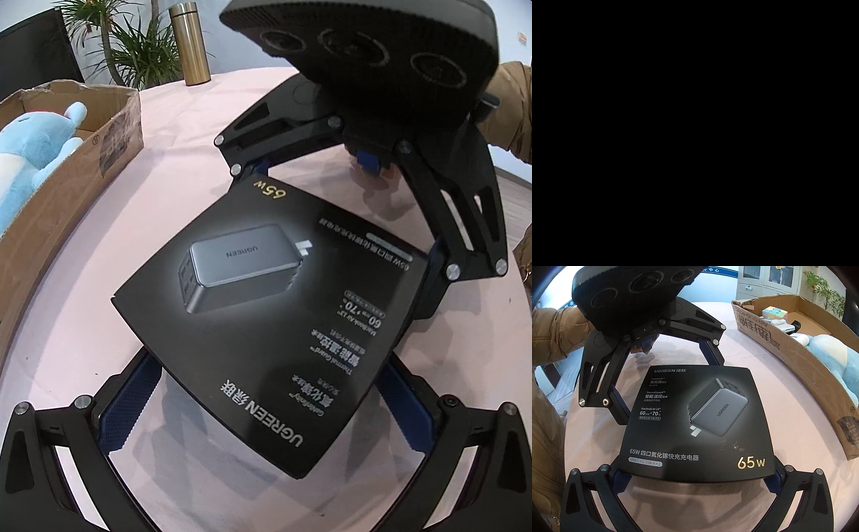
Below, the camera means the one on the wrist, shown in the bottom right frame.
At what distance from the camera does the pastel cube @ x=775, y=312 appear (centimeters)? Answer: 20.7 centimeters
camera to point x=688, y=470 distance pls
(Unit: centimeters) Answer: 6.9 centimeters
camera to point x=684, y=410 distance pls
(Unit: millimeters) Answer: 98 millimeters
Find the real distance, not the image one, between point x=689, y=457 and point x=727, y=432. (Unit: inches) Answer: 1.3 inches
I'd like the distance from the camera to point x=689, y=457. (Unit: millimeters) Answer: 75 millimeters
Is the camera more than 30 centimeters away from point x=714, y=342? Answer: no
